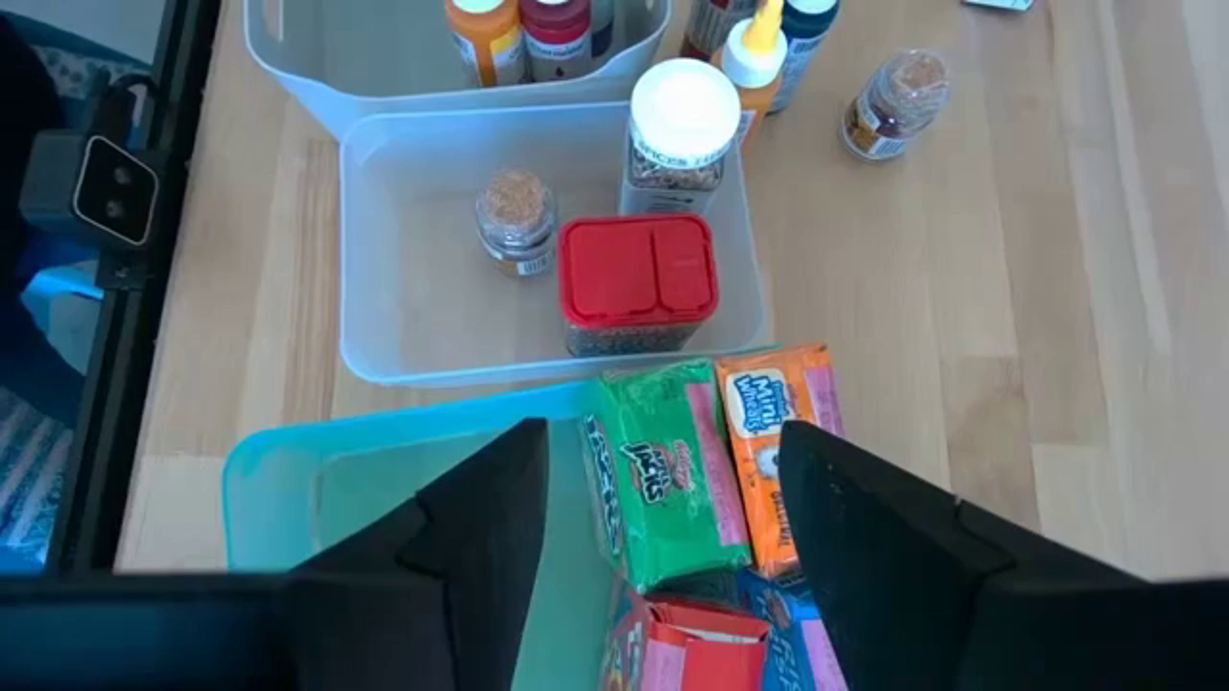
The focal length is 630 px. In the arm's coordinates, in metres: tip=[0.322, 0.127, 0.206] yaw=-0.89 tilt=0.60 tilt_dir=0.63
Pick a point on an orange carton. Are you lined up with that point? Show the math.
Orange carton: at (778, 386)
Where the gripper would land, going straight down: (634, 470)
Gap right in the image ≈ 0.049 m
Gap up in the image ≈ 0.027 m
Image right, in the arm's axes = (cos(yaw), sin(yaw)) = (cos(-0.89), sin(-0.89)) = (0.629, -0.777)
Image up, in the arm's axes = (-sin(yaw), cos(yaw)) = (0.777, 0.629)
Move = gap right * image right + gap up * image up = 0.049 * (0.629, -0.777) + 0.027 * (0.777, 0.629) = (0.052, -0.021) m
Goal = tip + move = (0.322, 0.127) + (0.052, -0.021) = (0.374, 0.106) m
Distance to move = sqrt(0.052^2 + (-0.021)^2) = 0.056 m
Lined up (within 0.02 m)? 0.056 >= 0.02, so no
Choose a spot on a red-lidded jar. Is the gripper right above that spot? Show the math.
Red-lidded jar: at (638, 267)
Where the gripper would land, going straight down: (634, 470)
Gap right in the image ≈ 0.005 m
Gap up in the image ≈ 0.084 m
Image right, in the arm's axes = (cos(yaw), sin(yaw)) = (cos(-0.89), sin(-0.89)) = (0.629, -0.777)
Image up, in the arm's axes = (-sin(yaw), cos(yaw)) = (0.777, 0.629)
Move = gap right * image right + gap up * image up = 0.005 * (0.629, -0.777) + 0.084 * (0.777, 0.629) = (0.068, 0.049) m
Goal = tip + move = (0.322, 0.127) + (0.068, 0.049) = (0.390, 0.176) m
Distance to move = sqrt(0.068^2 + 0.049^2) = 0.084 m
Lined up (within 0.02 m)? 0.084 >= 0.02, so no
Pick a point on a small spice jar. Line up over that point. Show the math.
Small spice jar: at (519, 208)
Where the gripper would land, going straight down: (634, 470)
Gap right in the image ≈ -0.048 m
Gap up in the image ≈ 0.121 m
Image right, in the arm's axes = (cos(yaw), sin(yaw)) = (cos(-0.89), sin(-0.89)) = (0.629, -0.777)
Image up, in the arm's axes = (-sin(yaw), cos(yaw)) = (0.777, 0.629)
Move = gap right * image right + gap up * image up = -0.048 * (0.629, -0.777) + 0.121 * (0.777, 0.629) = (0.064, 0.113) m
Goal = tip + move = (0.322, 0.127) + (0.064, 0.113) = (0.386, 0.240) m
Distance to move = sqrt(0.064^2 + 0.113^2) = 0.130 m
Already lined up (within 0.02 m)? 0.130 >= 0.02, so no
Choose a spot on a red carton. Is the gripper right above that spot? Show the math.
Red carton: at (684, 645)
Where the gripper would land, going straight down: (634, 470)
Gap right in the image ≈ 0.015 m
Gap up in the image ≈ -0.053 m
Image right, in the arm's axes = (cos(yaw), sin(yaw)) = (cos(-0.89), sin(-0.89)) = (0.629, -0.777)
Image up, in the arm's axes = (-sin(yaw), cos(yaw)) = (0.777, 0.629)
Move = gap right * image right + gap up * image up = 0.015 * (0.629, -0.777) + (-0.053) * (0.777, 0.629) = (-0.032, -0.045) m
Goal = tip + move = (0.322, 0.127) + (-0.032, -0.045) = (0.290, 0.082) m
Distance to move = sqrt((-0.032)^2 + (-0.045)^2) = 0.055 m
Lined up (within 0.02 m)? 0.055 >= 0.02, so no
